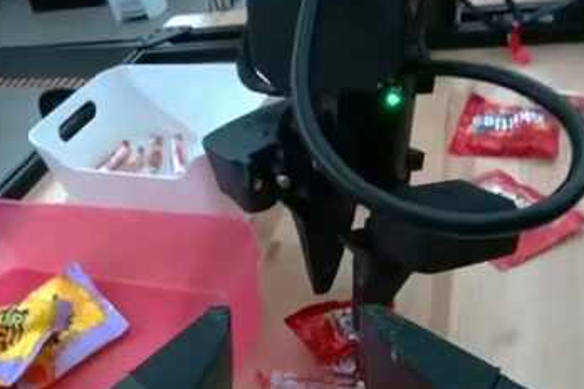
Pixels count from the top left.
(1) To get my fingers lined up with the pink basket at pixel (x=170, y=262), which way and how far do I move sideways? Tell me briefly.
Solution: Roughly 2.6 inches to the left for the pink basket at pixel (x=170, y=262).
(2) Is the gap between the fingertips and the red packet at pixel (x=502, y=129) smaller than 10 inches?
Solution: No.
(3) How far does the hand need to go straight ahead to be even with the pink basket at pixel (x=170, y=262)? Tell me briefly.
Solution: Around 10.1 inches to go.
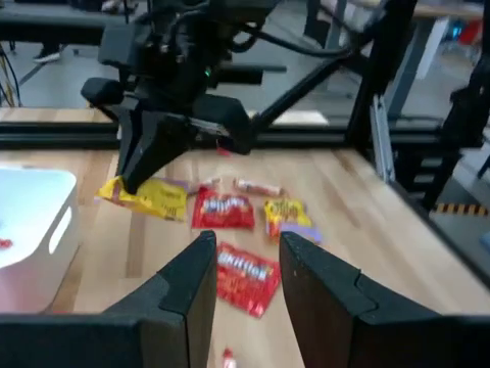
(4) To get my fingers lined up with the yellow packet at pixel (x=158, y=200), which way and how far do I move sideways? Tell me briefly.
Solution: Roughly 2.6 inches to the left for the yellow packet at pixel (x=158, y=200).
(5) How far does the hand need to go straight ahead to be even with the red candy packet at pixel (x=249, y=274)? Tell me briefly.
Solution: Around 8.3 inches to go.
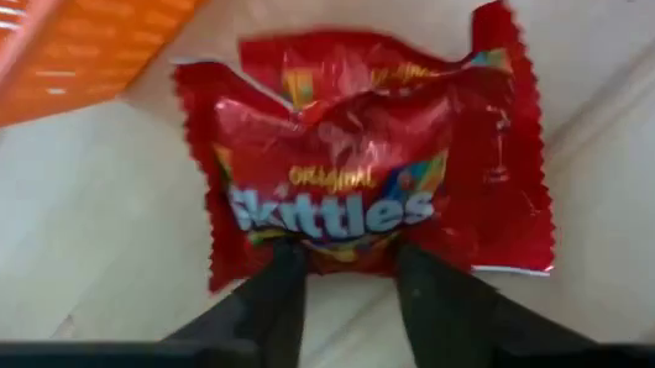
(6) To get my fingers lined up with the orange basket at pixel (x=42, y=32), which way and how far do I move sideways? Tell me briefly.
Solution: Roughly 2.6 inches to the left for the orange basket at pixel (x=42, y=32).
